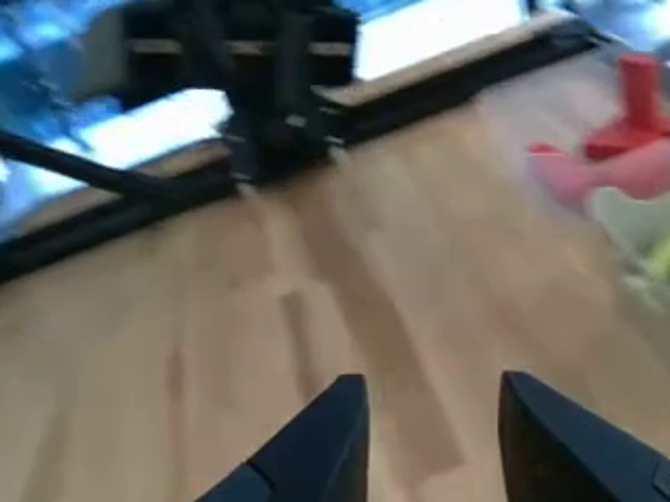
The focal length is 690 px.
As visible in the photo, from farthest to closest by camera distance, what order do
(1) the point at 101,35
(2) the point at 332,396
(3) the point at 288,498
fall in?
(1) the point at 101,35 → (2) the point at 332,396 → (3) the point at 288,498

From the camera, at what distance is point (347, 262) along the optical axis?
608mm

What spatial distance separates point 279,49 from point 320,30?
41 mm

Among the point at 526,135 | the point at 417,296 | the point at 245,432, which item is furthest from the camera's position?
the point at 526,135

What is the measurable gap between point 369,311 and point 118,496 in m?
0.23

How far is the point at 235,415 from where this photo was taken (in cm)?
49.7

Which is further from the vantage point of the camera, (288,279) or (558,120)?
(558,120)

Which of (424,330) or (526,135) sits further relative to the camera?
(526,135)

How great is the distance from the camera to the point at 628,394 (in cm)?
40.2

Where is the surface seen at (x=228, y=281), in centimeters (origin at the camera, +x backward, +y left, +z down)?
(-64.5, 9.7, 2.9)

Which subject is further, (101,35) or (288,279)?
(101,35)

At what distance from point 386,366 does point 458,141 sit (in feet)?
1.04

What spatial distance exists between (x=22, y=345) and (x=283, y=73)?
366 mm

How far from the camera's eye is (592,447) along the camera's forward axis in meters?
0.07

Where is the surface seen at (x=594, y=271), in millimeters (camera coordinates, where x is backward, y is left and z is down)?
(-497, -191, 15)

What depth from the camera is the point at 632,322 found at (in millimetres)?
436

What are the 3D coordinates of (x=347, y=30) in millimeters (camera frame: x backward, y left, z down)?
(-577, -11, -181)

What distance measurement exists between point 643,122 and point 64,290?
58.8 cm

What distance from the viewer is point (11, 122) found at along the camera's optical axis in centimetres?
382.4

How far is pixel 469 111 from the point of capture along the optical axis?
2.516ft

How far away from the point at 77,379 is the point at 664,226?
48.2 centimetres

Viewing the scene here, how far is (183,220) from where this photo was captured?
2.539 feet

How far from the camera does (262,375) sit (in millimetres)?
524
